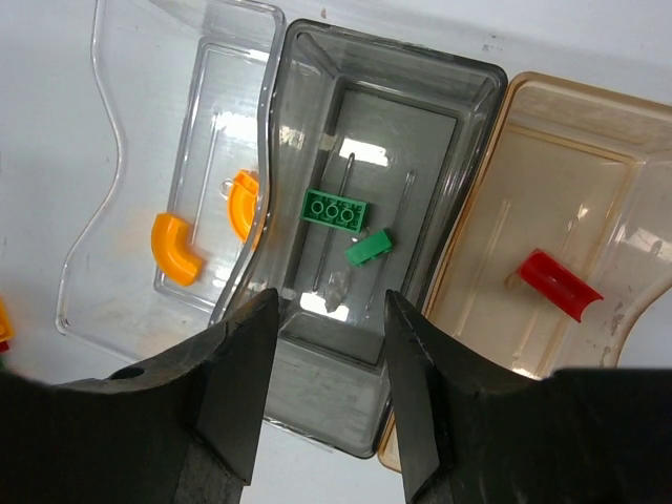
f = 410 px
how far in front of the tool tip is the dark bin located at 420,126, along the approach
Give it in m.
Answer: 0.097m
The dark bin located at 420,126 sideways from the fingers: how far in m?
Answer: 0.042m right
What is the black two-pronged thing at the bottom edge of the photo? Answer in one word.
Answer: Gripper
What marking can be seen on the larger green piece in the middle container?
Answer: It has a row of round ring shapes along it.
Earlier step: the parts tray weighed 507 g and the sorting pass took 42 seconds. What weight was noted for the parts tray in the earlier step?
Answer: The parts tray weighed 507 g.
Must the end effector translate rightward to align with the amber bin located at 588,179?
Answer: yes
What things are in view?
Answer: Three plastic bins, colourful toy pieces, gripper fingers
